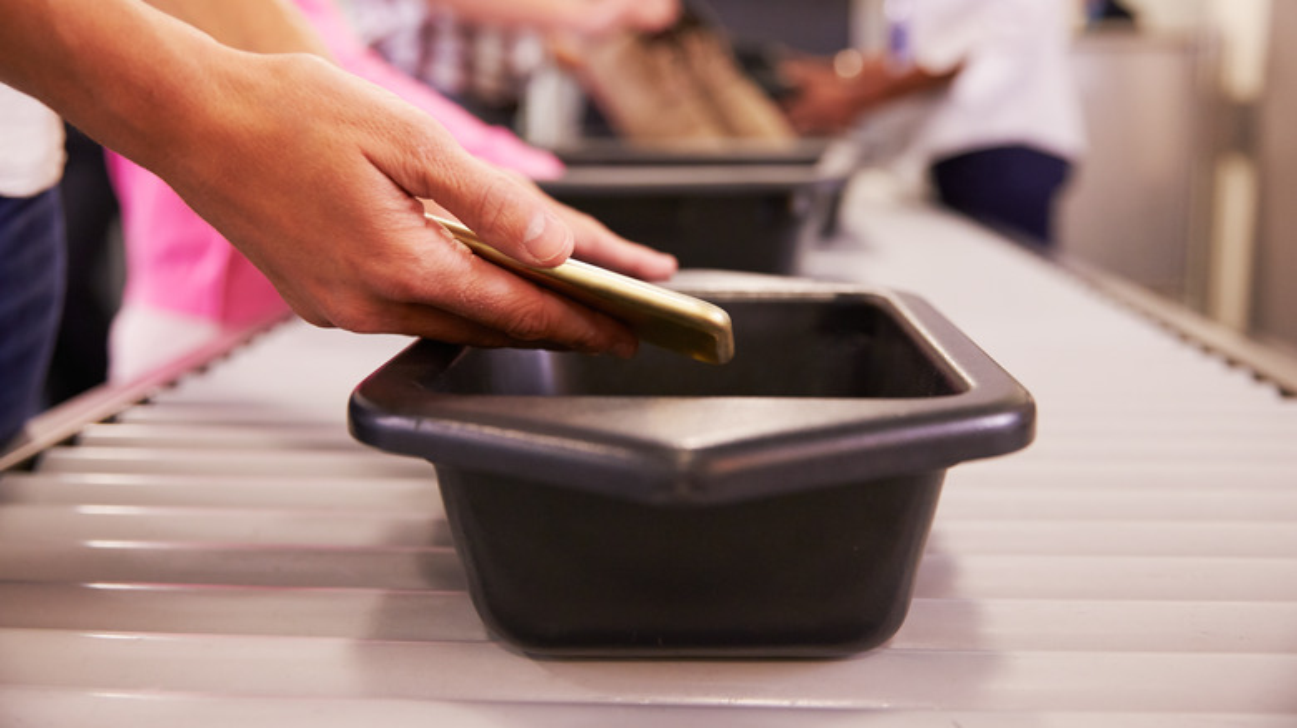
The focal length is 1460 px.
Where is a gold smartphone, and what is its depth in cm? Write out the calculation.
Position in the image: (624, 301)
Edge pixels: (428, 218), (730, 344)
Apparent size = √((730 − 428)² + (344 − 218)²) = 327 px
Actual size ≈ 13.4 cm
Depth = focal length × actual size ÷ apparent size = 1460 × 13.4 ÷ 327 = 59.8 cm
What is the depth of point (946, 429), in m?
0.514
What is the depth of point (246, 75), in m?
0.618
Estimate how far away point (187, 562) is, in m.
0.684
